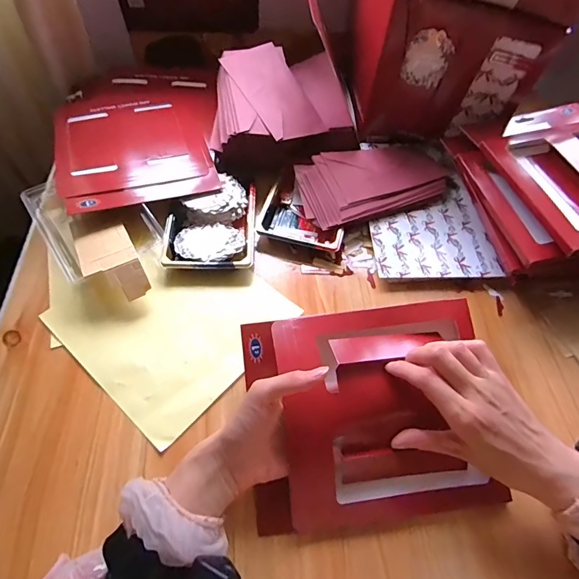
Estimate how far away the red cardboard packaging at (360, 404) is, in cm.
37.6
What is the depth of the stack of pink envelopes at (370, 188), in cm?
56.3
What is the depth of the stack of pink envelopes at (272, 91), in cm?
58.2
